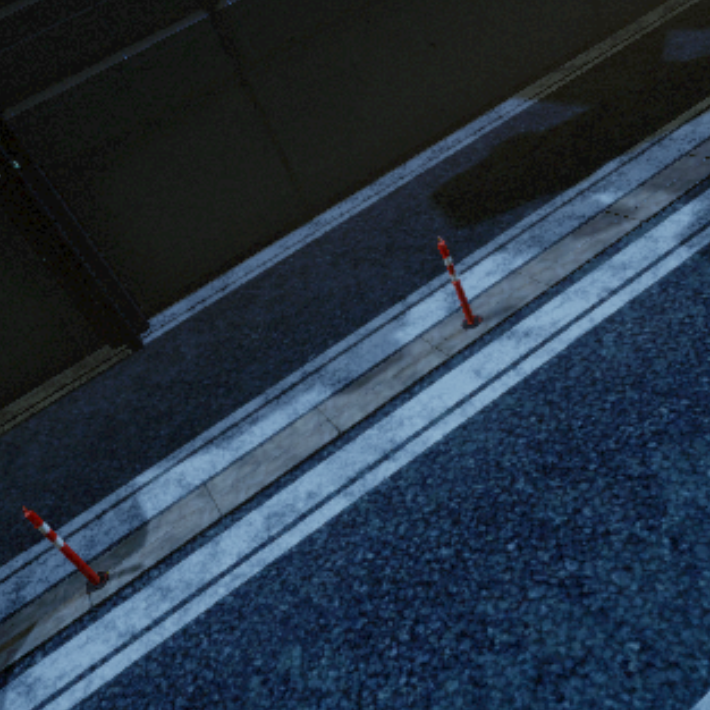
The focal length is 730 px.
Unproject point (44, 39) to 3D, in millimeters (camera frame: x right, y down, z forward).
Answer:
(-3604, -3669, 8775)

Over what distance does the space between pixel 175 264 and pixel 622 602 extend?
807 centimetres

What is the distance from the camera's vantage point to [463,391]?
632 centimetres

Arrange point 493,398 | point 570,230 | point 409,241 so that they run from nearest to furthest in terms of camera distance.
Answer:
point 493,398 < point 570,230 < point 409,241

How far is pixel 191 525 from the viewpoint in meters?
6.38

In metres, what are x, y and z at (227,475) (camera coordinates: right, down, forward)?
(-1.15, 1.12, 6.74)

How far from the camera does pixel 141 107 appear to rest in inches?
373

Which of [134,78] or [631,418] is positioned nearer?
[631,418]

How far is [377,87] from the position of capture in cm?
1092

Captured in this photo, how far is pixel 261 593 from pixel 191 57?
7040 millimetres

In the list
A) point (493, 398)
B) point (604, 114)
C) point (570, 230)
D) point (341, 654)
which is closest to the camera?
point (341, 654)

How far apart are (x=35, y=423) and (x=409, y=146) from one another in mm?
6738

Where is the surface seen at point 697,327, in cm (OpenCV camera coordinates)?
(278, -21, 573)

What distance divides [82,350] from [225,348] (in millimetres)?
2889

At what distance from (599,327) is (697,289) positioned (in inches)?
34.7

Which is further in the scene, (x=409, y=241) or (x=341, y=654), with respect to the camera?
(x=409, y=241)

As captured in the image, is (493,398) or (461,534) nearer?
(461,534)

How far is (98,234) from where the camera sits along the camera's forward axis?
9977 mm

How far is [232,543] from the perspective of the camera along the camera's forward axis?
6.01 m

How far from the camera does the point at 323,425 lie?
674 cm

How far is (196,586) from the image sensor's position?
19.0 feet

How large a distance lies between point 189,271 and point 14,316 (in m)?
2.36

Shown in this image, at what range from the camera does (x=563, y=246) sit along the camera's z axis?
7495mm
